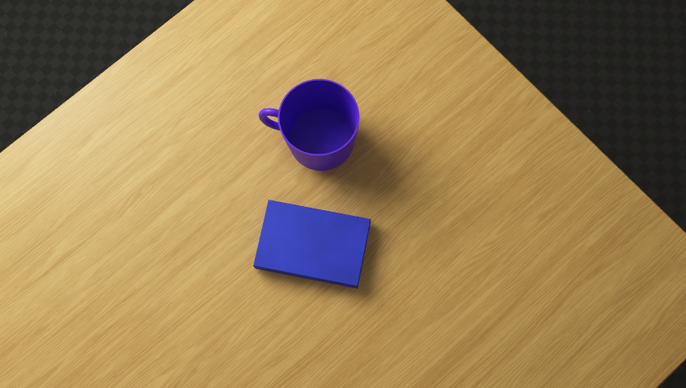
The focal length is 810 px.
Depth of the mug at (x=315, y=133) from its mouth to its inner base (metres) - 0.082m
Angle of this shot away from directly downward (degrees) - 15°
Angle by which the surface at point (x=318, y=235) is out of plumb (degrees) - 90°
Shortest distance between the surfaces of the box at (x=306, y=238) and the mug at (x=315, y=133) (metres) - 0.053m
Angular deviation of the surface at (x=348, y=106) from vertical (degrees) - 4°
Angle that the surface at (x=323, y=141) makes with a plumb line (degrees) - 90°
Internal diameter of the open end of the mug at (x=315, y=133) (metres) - 0.095m
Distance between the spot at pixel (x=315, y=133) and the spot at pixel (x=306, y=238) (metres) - 0.145m
